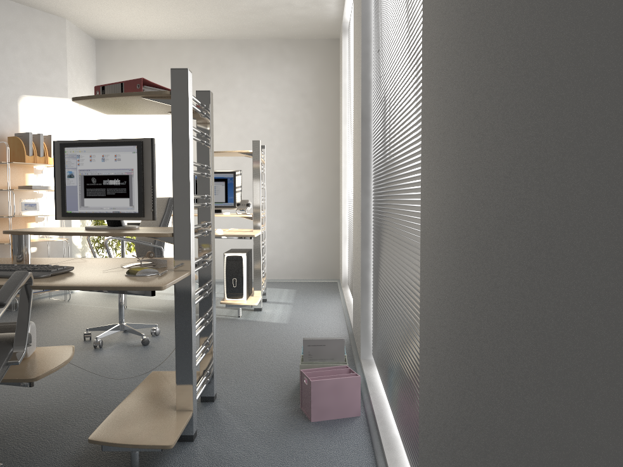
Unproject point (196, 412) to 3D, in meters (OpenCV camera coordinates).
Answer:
(-0.50, 0.77, 2.44)

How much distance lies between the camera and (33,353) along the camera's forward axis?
8.99 feet

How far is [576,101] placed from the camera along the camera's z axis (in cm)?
54

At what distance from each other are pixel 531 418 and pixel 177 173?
1.90 meters

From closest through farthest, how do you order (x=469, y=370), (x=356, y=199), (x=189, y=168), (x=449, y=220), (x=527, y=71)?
1. (x=527, y=71)
2. (x=469, y=370)
3. (x=449, y=220)
4. (x=189, y=168)
5. (x=356, y=199)

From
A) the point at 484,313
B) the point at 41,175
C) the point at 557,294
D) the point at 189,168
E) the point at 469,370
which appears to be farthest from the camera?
the point at 41,175

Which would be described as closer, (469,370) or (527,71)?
(527,71)

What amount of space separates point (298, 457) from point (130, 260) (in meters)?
1.23

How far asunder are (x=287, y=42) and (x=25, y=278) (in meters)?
5.62

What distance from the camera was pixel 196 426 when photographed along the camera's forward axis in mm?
2436

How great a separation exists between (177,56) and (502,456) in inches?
271

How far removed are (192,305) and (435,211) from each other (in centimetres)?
144

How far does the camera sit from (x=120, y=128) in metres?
6.96

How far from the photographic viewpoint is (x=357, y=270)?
12.1ft

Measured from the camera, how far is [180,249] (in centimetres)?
234

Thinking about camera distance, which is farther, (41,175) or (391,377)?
(41,175)

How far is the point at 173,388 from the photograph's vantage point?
265 centimetres

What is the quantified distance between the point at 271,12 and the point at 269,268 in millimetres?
2982

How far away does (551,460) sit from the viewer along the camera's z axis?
1.99 ft

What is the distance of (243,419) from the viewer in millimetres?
2639

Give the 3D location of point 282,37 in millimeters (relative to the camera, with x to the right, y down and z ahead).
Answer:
(-354, -2378, 6819)

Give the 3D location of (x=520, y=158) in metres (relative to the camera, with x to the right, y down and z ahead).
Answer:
(0.26, -0.09, 0.70)

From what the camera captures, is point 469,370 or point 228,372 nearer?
point 469,370
